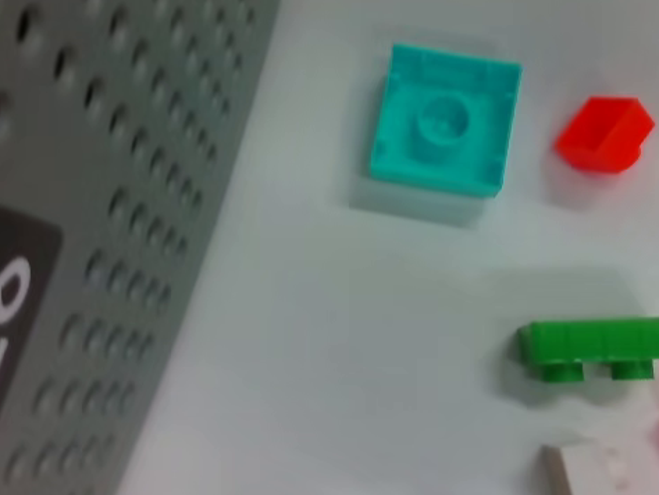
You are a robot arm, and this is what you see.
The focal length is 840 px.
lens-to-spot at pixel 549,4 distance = 9 in
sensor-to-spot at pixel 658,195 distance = 8 in
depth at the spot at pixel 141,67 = 5 in
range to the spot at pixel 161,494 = 8 in
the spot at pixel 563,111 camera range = 8 in
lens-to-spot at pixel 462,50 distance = 9 in
